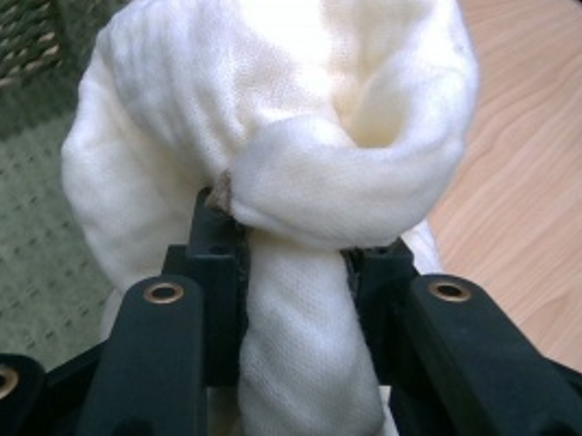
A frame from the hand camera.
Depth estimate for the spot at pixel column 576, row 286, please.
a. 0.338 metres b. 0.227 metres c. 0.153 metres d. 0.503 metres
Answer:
a
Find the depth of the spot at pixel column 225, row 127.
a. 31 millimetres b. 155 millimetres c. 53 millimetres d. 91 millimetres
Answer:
d
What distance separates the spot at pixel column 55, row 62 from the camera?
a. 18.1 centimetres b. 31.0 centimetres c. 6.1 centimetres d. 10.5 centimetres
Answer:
b
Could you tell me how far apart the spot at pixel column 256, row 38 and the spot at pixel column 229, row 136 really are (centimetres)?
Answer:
1.9 centimetres
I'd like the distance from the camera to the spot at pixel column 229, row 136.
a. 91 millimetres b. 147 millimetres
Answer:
a
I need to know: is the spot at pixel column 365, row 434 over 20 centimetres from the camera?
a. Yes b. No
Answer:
b
